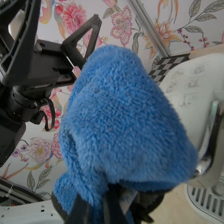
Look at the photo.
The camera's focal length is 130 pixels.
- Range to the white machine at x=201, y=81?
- That's 193 millimetres.
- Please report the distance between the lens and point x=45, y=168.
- About 611 millimetres.
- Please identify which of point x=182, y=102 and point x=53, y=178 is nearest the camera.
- Point x=182, y=102, I think.
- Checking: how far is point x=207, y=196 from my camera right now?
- It's about 296 millimetres away.
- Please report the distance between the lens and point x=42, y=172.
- Roughly 608 millimetres from the viewpoint.
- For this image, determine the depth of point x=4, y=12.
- Point x=4, y=12 sits about 96 millimetres away.
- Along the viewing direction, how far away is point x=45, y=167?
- Its depth is about 610 millimetres.
